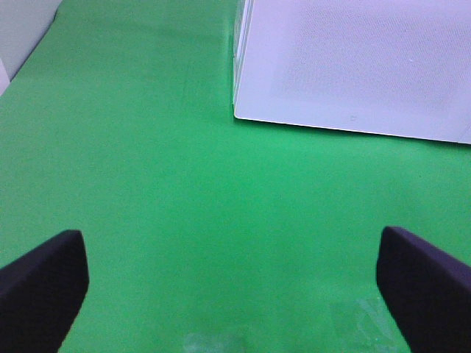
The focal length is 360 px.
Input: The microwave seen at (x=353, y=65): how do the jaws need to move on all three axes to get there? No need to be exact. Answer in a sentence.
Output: Your fingertips get to the microwave seen at (x=353, y=65) if you move the hand 0.15 m to the right, 0.02 m up and 0.36 m forward.
